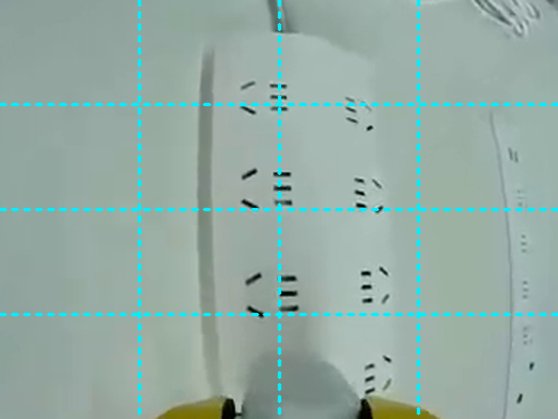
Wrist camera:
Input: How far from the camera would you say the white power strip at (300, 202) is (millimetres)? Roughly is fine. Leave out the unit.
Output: 152
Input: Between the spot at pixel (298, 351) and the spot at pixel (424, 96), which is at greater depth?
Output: spot at pixel (424, 96)
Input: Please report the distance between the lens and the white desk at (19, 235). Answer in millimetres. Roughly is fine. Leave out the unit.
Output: 132
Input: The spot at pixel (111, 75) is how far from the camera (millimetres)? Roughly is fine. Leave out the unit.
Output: 161
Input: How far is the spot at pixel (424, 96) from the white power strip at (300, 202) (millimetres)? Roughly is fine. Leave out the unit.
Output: 157
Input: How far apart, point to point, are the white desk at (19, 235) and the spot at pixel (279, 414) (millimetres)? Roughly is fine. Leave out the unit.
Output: 140
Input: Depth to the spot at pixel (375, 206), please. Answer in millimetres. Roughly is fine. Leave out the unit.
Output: 168
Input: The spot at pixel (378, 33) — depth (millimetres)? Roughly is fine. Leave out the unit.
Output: 235
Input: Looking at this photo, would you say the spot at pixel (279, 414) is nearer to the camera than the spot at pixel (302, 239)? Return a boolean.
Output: True
